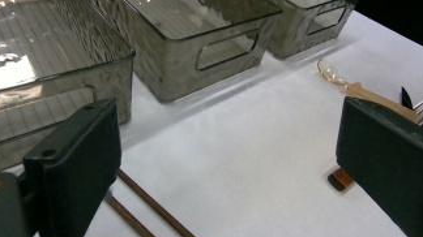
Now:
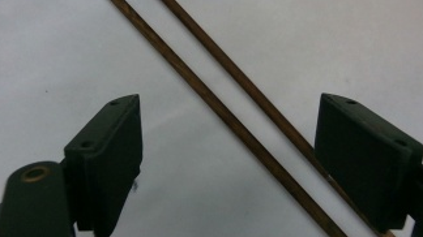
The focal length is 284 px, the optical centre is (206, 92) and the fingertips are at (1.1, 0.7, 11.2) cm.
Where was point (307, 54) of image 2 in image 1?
[246, 226]
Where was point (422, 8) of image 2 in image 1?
[312, 186]
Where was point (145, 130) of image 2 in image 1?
out of view
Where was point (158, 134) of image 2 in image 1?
out of view
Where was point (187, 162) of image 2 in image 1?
out of view
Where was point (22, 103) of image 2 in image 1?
out of view
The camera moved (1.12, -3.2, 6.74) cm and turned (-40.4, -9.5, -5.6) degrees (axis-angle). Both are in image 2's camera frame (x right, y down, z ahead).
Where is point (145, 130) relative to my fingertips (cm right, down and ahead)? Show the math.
Match in image 1: out of view, so can't triangulate
Depth ≈ 13.7 cm
Right of the camera = (x - centre x) * depth / focal length = (145 - 206) * 13.7 / 284 = -2.9 cm
Down from the camera = (y - centre y) * depth / focal length = (130 - 92) * 13.7 / 284 = 1.8 cm
Offset = (right, down, depth) - fingertips = (-2.9, 1.8, 13.7) - (1.1, 0.7, 11.2) = (-4.0, 1.1, 2.5) cm
Between the fingers? no
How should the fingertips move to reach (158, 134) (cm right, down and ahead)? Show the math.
Match in image 1: out of view, so can't triangulate
Depth ≈ 13.7 cm
Right of the camera = (x - centre x) * depth / focal length = (158 - 206) * 13.7 / 284 = -2.3 cm
Down from the camera = (y - centre y) * depth / focal length = (134 - 92) * 13.7 / 284 = 2.0 cm
Offset = (right, down, depth) - fingertips = (-2.3, 2.0, 13.7) - (1.1, 0.7, 11.2) = (-3.4, 1.3, 2.5) cm
Between the fingers? no
